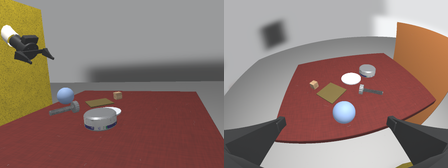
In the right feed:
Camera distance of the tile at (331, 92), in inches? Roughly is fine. 15 inches
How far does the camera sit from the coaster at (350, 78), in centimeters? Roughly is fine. 43 centimeters
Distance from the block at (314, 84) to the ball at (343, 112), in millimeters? 214 millimeters
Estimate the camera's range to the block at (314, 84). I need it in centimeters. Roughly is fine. 39 centimeters
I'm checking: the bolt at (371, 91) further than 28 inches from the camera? no
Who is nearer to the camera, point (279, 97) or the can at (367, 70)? the can at (367, 70)
